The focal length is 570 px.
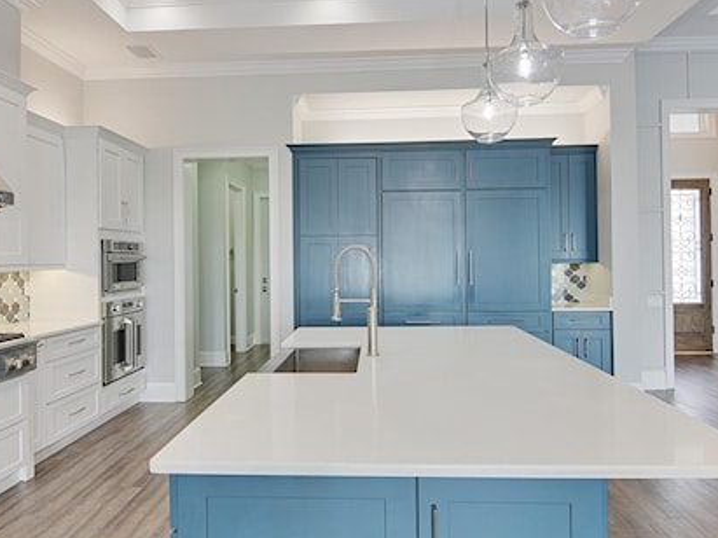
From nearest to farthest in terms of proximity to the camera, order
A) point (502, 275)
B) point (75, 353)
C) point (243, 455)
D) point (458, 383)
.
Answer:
point (243, 455), point (458, 383), point (75, 353), point (502, 275)

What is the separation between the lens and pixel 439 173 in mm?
5238

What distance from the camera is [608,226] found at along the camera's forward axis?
5368 mm

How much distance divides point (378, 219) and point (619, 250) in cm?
223

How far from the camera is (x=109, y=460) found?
3787mm

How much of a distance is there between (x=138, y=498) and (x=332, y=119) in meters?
4.17

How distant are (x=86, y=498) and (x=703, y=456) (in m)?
3.10

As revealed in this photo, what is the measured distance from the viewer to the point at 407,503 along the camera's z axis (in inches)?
54.6

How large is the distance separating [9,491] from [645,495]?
360 cm

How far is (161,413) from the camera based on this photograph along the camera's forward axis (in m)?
4.97

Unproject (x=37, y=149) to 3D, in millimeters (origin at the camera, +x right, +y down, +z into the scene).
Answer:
(-2337, -870, 4060)

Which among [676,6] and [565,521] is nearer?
[565,521]

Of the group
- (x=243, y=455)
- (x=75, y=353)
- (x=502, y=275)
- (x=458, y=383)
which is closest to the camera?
(x=243, y=455)

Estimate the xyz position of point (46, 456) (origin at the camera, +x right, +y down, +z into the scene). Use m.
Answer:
(-2.10, 1.26, 3.80)

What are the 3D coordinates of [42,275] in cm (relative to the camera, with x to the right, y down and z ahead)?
(-251, 5, 445)

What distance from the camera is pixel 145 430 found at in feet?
14.6

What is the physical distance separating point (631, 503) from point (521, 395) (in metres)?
1.80

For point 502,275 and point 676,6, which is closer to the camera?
point 676,6

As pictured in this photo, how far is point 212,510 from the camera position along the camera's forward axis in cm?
141

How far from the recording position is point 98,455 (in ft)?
12.8

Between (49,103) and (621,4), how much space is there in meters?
4.65

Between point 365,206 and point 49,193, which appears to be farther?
point 365,206

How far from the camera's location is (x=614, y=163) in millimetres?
5292
